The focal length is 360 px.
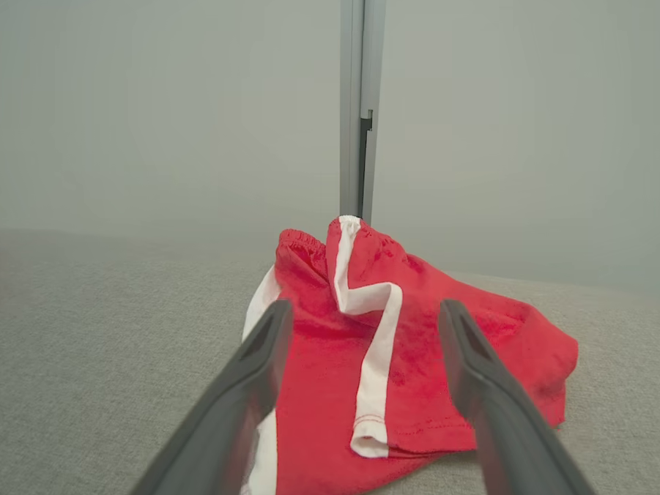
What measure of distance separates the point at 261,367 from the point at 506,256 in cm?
69.8

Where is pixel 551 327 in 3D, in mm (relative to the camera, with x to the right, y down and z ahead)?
(142, 51, 217)

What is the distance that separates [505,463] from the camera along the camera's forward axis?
0.192 ft

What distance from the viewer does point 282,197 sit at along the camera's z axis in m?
0.740

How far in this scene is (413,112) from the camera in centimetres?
61.9

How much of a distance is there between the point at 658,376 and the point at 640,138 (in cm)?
48.3

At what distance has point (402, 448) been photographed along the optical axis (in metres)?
0.168

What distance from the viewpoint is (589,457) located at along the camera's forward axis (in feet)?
0.585

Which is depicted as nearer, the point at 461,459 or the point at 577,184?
the point at 461,459

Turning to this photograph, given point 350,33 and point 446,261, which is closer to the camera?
point 350,33

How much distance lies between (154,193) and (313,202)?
348mm

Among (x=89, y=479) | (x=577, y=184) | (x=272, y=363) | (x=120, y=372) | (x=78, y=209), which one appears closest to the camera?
(x=272, y=363)

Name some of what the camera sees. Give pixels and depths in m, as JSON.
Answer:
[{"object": "shorts", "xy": [329, 373], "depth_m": 0.232}]

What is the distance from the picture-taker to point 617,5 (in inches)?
19.39

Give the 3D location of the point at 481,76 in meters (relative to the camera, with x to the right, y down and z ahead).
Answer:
(0.239, -0.269, 0.572)

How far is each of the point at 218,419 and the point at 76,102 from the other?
891 millimetres

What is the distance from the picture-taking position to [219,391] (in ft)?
0.241

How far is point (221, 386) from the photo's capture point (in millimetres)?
75
